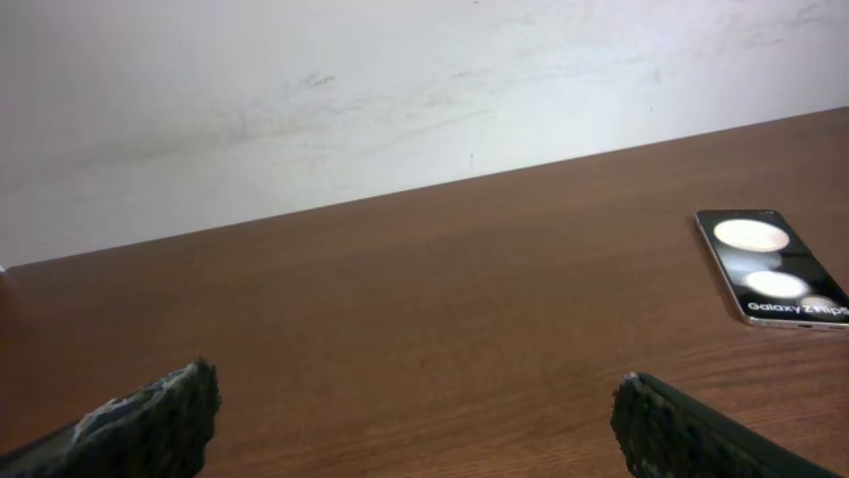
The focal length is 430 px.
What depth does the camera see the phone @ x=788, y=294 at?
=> 32.6 cm
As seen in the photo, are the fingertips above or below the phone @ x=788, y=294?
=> below
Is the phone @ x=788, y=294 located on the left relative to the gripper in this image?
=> no
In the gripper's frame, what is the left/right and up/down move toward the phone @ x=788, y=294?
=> right: 27.9 cm, down: 10.8 cm
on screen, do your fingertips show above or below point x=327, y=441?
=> above
